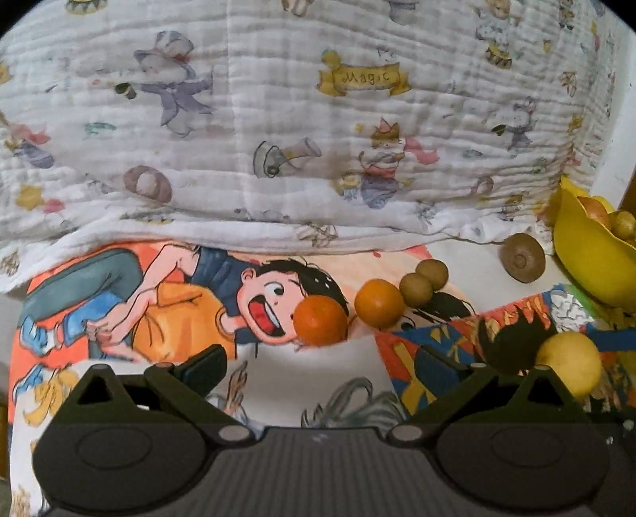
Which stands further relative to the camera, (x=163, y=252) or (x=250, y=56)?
(x=163, y=252)

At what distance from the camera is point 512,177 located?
10.74 inches

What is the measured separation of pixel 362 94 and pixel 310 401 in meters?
0.200

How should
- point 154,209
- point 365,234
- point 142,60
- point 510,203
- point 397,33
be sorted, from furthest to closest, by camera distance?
point 510,203, point 365,234, point 154,209, point 397,33, point 142,60

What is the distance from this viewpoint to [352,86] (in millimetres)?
167

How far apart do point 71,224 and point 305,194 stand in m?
0.203

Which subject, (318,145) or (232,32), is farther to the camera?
(318,145)

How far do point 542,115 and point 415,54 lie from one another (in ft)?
0.600

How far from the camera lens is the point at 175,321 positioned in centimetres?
17.7

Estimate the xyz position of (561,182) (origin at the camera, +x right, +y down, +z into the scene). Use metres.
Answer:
(0.353, -0.136, 0.307)

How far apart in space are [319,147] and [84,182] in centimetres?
18.6

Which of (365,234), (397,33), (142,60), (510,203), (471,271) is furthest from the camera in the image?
(510,203)

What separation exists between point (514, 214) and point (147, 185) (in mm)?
409

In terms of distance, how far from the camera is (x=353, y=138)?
19.5 cm

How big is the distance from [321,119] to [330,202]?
0.067 m

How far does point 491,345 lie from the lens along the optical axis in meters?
0.202

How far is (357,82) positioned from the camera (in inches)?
6.53

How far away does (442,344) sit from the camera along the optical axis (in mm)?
197

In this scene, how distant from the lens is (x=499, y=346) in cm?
20.2

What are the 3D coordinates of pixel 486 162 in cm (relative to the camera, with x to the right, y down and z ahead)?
(16.6, -11.4, 24.6)

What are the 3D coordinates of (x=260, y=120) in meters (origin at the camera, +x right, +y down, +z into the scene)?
(-0.039, -0.100, 0.168)

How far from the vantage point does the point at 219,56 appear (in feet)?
0.434
